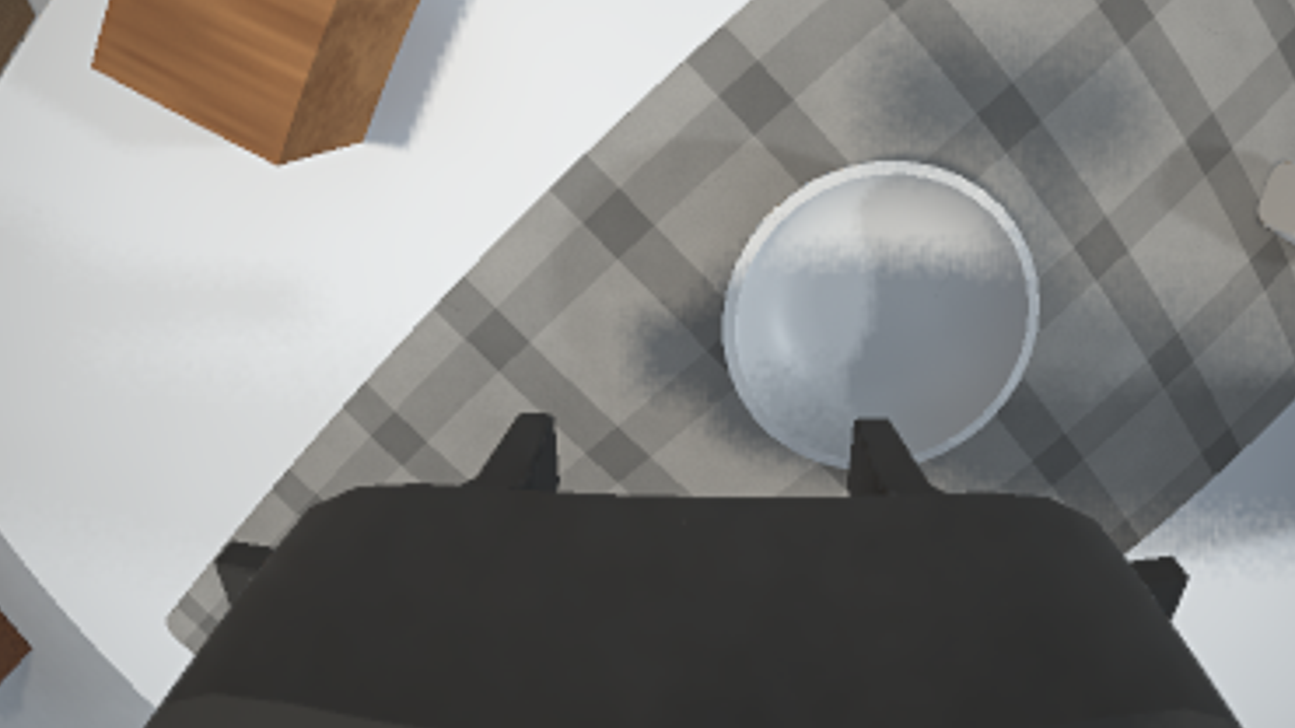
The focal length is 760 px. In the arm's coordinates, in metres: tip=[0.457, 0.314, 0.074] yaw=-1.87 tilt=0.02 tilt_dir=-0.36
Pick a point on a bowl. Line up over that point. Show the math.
Bowl: at (880, 309)
Going straight down, the gripper lands at: (705, 312)
Offset right in the image ≈ 0.048 m
Offset up in the image ≈ 0.002 m
Image right, in the arm's axes = (cos(yaw), sin(yaw)) = (cos(-1.87), sin(-1.87)) = (-0.295, -0.956)
Image up, in the arm's axes = (-sin(yaw), cos(yaw)) = (0.956, -0.295)
Move = offset right × image right + offset up × image up = 0.048 × (-0.295, -0.956) + 0.002 × (0.956, -0.295) = (-0.012, -0.046) m
New position = tip + move = (0.457, 0.314) + (-0.012, -0.046) = (0.445, 0.268) m
Length of the move = √((-0.012)² + (-0.046)²) = 0.048 m
Lined up before the move (within 0.02 m)? 0.048 ≥ 0.02, so no
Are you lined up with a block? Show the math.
Block: at (250, 33)
Going straight down, the gripper lands at: (705, 312)
Offset right in the image ≈ -0.102 m
Offset up in the image ≈ 0.079 m
Image right, in the arm's axes = (cos(yaw), sin(yaw)) = (cos(-1.87), sin(-1.87)) = (-0.295, -0.956)
Image up, in the arm's axes = (-sin(yaw), cos(yaw)) = (0.956, -0.295)
Move = offset right × image right + offset up × image up = -0.102 × (-0.295, -0.956) + 0.079 × (0.956, -0.295) = (0.106, 0.074) m
New position = tip + move = (0.457, 0.314) + (0.106, 0.074) = (0.563, 0.388) m
Length of the move = √(0.106² + 0.074²) = 0.129 m
Lined up (within 0.02 m)? 0.129 ≥ 0.02, so no
